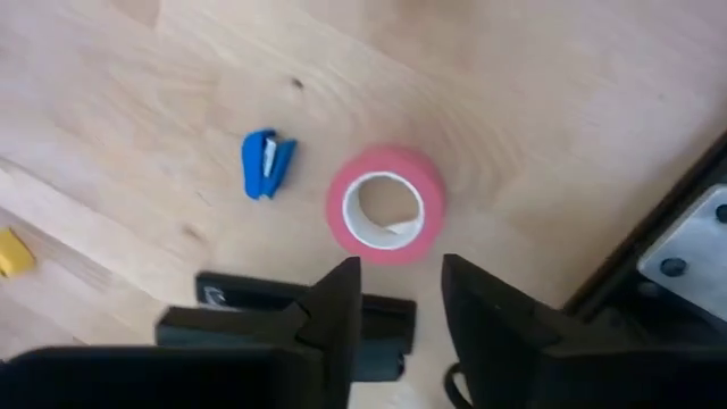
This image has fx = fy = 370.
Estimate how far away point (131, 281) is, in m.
0.287
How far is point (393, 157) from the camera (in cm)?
18.5
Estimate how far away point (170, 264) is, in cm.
27.0
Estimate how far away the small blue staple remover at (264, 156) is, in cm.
21.1
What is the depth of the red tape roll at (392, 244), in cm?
19.1
